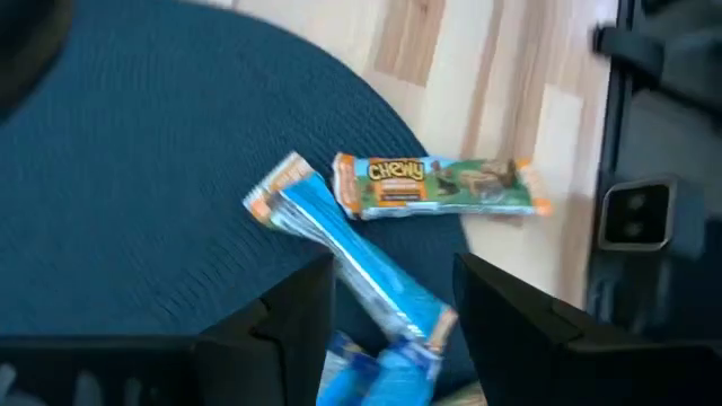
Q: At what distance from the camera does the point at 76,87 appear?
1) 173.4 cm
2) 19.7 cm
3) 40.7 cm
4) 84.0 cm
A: 2
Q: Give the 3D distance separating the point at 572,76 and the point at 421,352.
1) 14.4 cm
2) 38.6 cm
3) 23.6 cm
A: 3
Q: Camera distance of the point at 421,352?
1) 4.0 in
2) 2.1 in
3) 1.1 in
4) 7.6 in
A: 4
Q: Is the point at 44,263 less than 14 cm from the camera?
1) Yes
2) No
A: 2
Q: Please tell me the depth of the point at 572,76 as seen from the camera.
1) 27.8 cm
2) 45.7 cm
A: 1
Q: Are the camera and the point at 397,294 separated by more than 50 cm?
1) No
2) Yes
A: 1
